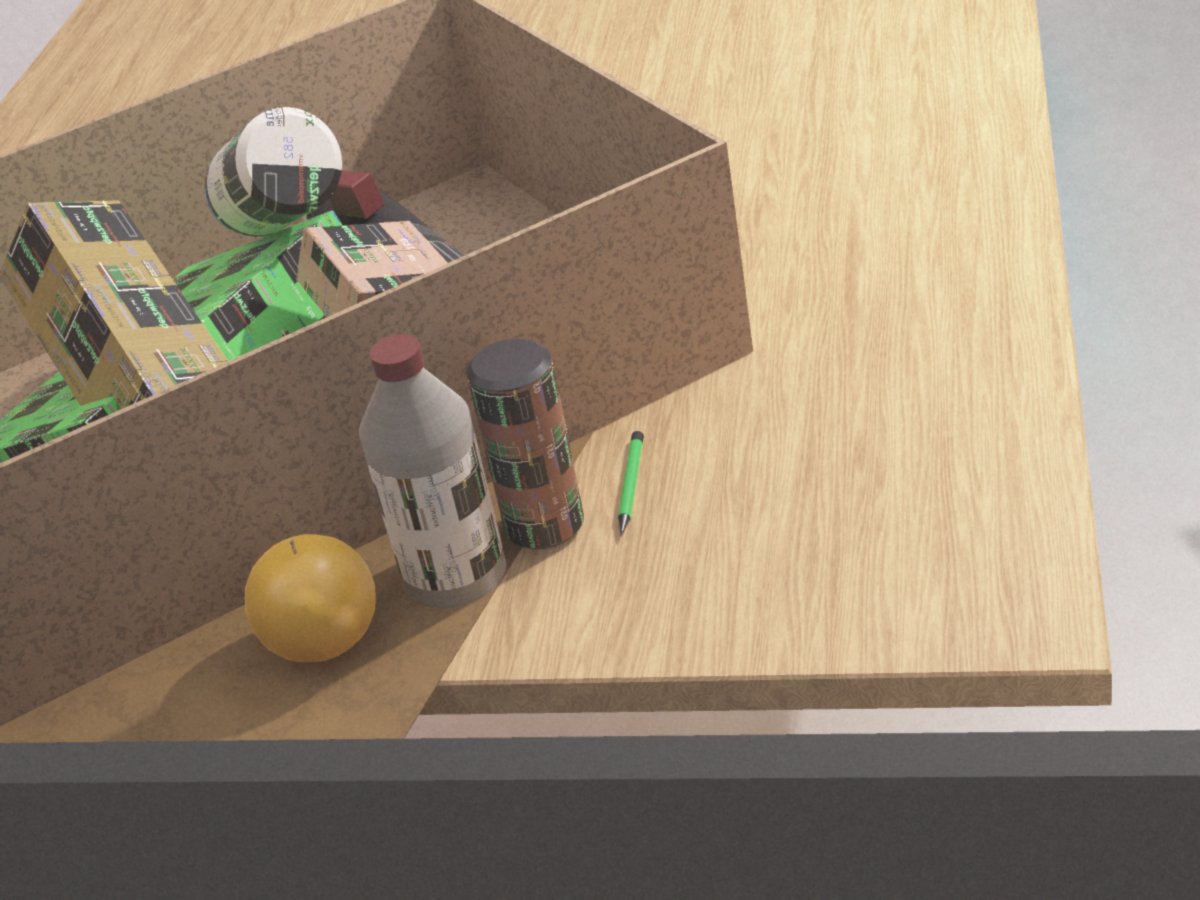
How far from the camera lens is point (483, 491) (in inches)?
45.52

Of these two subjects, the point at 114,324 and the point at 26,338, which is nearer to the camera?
the point at 114,324

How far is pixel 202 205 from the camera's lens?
4.956ft

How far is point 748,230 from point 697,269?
0.21 meters

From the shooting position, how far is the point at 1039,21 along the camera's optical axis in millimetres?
3226

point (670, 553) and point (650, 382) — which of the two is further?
point (650, 382)

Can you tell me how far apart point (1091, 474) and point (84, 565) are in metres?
1.44

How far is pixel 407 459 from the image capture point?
43.66 inches

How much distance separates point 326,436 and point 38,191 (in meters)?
0.40

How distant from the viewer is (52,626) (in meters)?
1.14

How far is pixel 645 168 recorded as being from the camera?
4.478 feet

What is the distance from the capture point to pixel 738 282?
4.310 ft

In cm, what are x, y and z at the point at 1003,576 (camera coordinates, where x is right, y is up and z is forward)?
(24.2, -7.6, 112.6)

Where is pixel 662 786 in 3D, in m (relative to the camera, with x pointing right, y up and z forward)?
(0.021, -0.114, 0.639)

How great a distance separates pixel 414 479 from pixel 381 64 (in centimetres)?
54.1

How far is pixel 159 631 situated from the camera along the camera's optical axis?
46.76 inches

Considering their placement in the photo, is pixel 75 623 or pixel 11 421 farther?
pixel 11 421
